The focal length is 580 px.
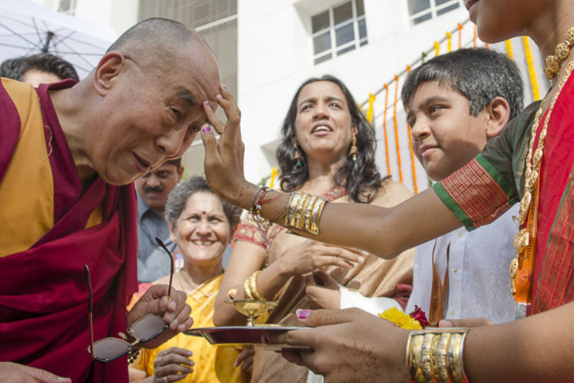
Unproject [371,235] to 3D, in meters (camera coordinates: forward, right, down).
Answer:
(2.02, 0.30, 0.15)

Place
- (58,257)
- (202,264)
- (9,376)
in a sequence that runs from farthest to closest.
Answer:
(202,264), (58,257), (9,376)

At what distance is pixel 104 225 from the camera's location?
2.35 meters

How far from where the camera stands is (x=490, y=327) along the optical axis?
118 cm

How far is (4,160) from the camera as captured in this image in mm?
1918

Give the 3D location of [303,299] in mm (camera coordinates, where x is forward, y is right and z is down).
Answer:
(2935, 83, 539)

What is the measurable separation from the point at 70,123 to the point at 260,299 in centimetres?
108

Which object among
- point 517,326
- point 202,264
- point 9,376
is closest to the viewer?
point 517,326

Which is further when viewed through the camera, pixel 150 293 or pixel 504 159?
pixel 150 293

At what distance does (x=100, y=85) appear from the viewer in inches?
90.8

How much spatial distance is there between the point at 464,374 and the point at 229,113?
1.43 metres

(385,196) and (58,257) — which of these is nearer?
(58,257)

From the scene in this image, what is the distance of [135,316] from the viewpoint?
2467mm

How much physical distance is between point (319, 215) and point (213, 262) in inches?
73.4

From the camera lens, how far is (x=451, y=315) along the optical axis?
2225 mm

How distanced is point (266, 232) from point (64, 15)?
13.6 ft

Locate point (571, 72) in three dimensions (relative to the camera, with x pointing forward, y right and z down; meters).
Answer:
(1.37, 0.68, -0.28)

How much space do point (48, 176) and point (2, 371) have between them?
704 millimetres

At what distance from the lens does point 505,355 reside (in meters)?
1.11

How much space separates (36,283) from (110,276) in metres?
0.35

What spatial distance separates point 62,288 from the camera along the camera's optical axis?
2098 millimetres

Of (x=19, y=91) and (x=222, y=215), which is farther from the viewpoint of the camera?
(x=222, y=215)

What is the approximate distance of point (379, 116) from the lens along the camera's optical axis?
704cm
